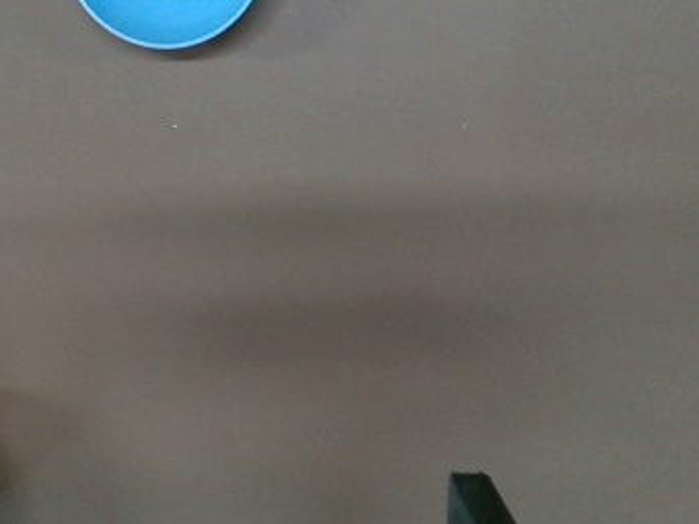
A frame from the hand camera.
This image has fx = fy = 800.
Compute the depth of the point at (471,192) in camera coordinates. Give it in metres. around 0.576 m
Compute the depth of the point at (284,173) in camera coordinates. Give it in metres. around 0.571 m
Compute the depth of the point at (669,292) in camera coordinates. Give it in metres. around 0.598 m
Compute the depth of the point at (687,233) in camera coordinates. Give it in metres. around 0.586 m
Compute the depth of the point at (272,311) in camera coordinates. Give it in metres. around 0.602 m
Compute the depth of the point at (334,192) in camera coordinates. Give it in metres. around 0.575 m
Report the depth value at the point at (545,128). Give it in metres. around 0.563 m
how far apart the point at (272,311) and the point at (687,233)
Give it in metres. around 0.301 m
